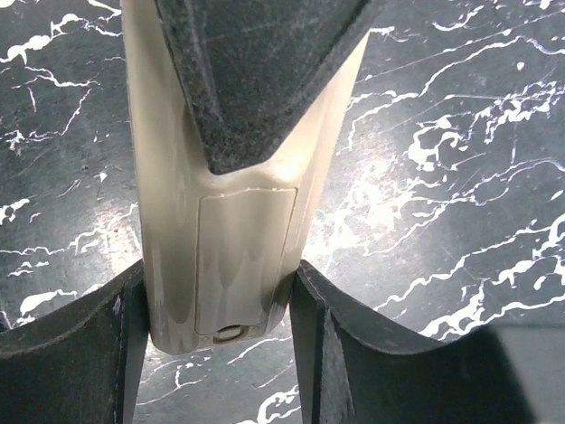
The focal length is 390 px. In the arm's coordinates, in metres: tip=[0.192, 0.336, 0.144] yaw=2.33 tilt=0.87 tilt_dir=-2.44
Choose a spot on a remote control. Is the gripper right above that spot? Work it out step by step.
Remote control: at (165, 181)
Spot straight below the gripper: (221, 267)
Offset right in the image ≈ -0.014 m
Offset up in the image ≈ 0.027 m
Image right, in the arm's axes = (cos(yaw), sin(yaw)) = (cos(2.33), sin(2.33)) = (-0.688, 0.725)
Image up, in the arm's axes = (-sin(yaw), cos(yaw)) = (-0.725, -0.688)
Move = offset right × image right + offset up × image up = -0.014 × (-0.688, 0.725) + 0.027 × (-0.725, -0.688) = (-0.010, -0.029) m
Goal = tip + move = (0.192, 0.336) + (-0.010, -0.029) = (0.182, 0.307) m
Distance to move = √((-0.010)² + (-0.029)²) = 0.031 m
Lined up (within 0.02 m)? 0.031 ≥ 0.02, so no
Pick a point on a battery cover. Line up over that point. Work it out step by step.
Battery cover: at (247, 258)
Spot straight below the gripper: (221, 267)
Offset right in the image ≈ 0.005 m
Offset up in the image ≈ 0.008 m
Image right, in the arm's axes = (cos(yaw), sin(yaw)) = (cos(2.33), sin(2.33)) = (-0.688, 0.725)
Image up, in the arm's axes = (-sin(yaw), cos(yaw)) = (-0.725, -0.688)
Move = offset right × image right + offset up × image up = 0.005 × (-0.688, 0.725) + 0.008 × (-0.725, -0.688) = (-0.009, -0.002) m
Goal = tip + move = (0.192, 0.336) + (-0.009, -0.002) = (0.183, 0.334) m
Distance to move = √((-0.009)² + (-0.002)²) = 0.009 m
Already lined up (within 0.02 m)? 0.009 < 0.02, so yes
